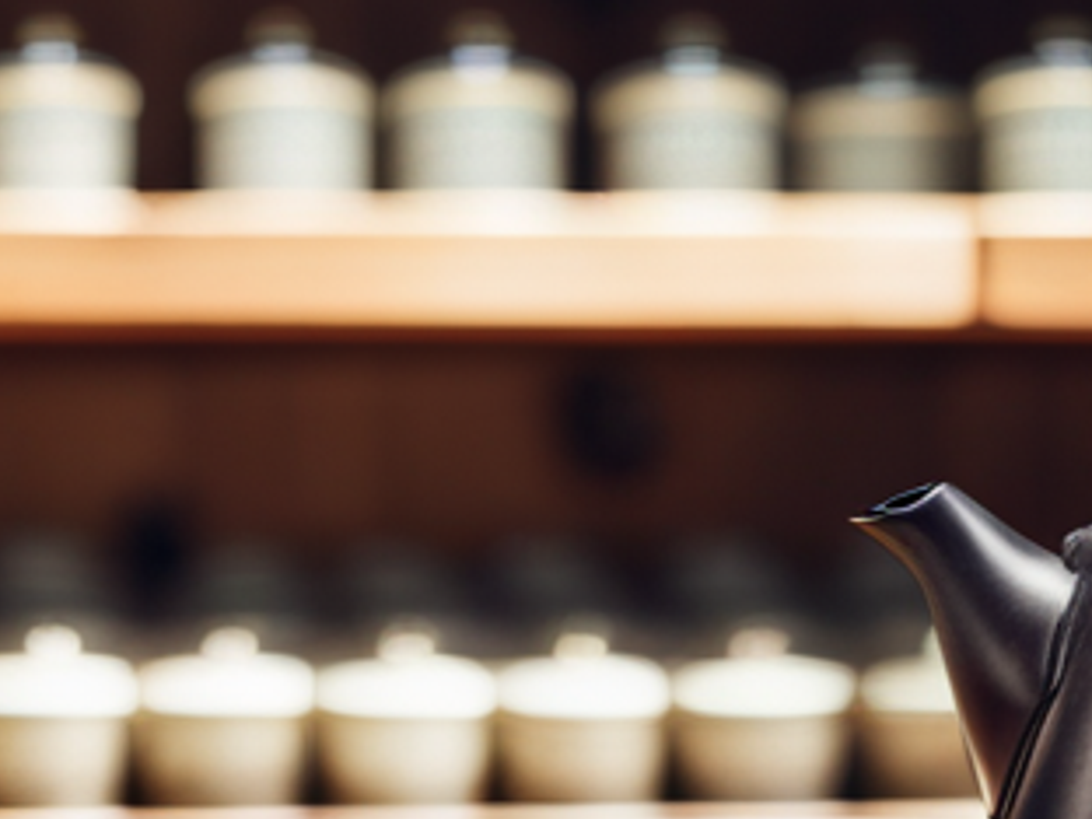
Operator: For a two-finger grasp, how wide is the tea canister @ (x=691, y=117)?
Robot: roughly 3.4 inches
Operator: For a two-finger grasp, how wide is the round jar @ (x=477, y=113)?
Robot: roughly 3.4 inches
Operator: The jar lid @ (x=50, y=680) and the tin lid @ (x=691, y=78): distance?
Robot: roughly 15.8 inches
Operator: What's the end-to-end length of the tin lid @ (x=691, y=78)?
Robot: roughly 3.3 inches
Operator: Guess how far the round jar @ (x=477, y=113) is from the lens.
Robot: roughly 44.1 inches
